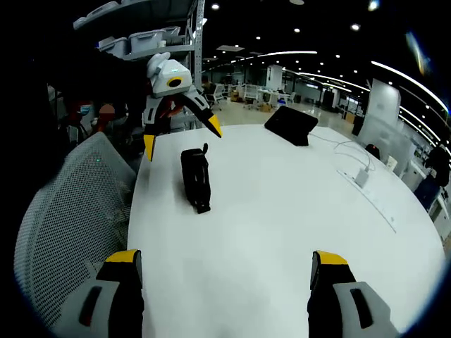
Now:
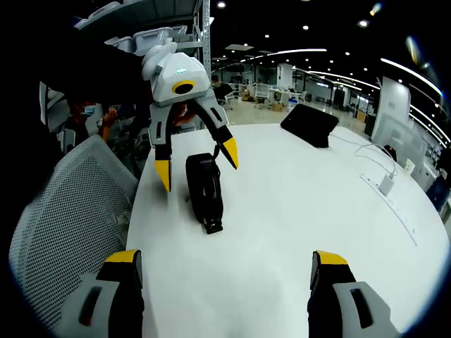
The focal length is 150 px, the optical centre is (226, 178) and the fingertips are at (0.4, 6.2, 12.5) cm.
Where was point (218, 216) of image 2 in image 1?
[206, 199]
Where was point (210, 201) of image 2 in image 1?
[200, 185]
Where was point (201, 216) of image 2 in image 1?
[192, 199]
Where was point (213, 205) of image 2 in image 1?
[202, 189]
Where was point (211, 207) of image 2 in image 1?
[200, 192]
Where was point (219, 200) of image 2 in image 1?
[207, 185]
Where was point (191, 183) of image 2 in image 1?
[185, 172]
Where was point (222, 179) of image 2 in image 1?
[210, 171]
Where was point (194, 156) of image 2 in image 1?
[187, 151]
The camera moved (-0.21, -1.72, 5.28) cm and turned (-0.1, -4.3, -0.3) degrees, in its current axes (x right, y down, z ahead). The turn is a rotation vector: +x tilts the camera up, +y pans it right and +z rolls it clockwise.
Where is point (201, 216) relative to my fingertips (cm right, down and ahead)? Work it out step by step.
Match in image 1: (192, 199)
Lens distortion: small
Corrected for the turn = (192, 199) rotated by (0.1, 4.3, 0.3) degrees = (204, 198)
Disparity in y = 198 - 216 = -18 px
Pixels from centre = 198 - 178 = 20 px
Depth = (focal length * move down - pixels from centre * move ahead) / disparity = (150 * (-1.72) - 20 * 5.28) / (-18) = (-258 - 105.6) / (-18) = -363.6 / (-18) = 20.2 cm
Right of the camera ≈ -3.5 cm
Down from the camera ≈ 5.3 cm
Offset = (right, down, depth) - fingertips = (-3.5, 5.3, 20.2) - (0.4, 6.2, 12.5) = (-3.9, -0.9, 7.7) cm
Is that point where the fingertips would close? no
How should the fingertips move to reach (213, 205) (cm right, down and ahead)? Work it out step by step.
Match in image 1: (202, 189)
Lens distortion: small
Corrected for the turn = (202, 189) rotated by (0.1, 4.3, 0.3) degrees = (213, 189)
Disparity in y = 189 - 205 = -16 px
Pixels from centre = 189 - 178 = 11 px
Depth = (focal length * move down - pixels from centre * move ahead) / disparity = (150 * (-1.72) - 11 * 5.28) / (-16) = (-258 - 58.08) / (-16) = -316.08 / (-16) = 19.8 cm
Right of the camera = (x - centre x) * depth / focal length = (213 - 226) * 19.8 / 150 = -1.7 cm
Down from the camera = (y - centre y) * depth / focal length = (205 - 178) * 19.8 / 150 = 3.6 cm
Offset = (right, down, depth) - fingertips = (-1.7, 3.6, 19.8) - (0.4, 6.2, 12.5) = (-2.1, -2.6, 7.3) cm
Is that point where the fingertips would close? no
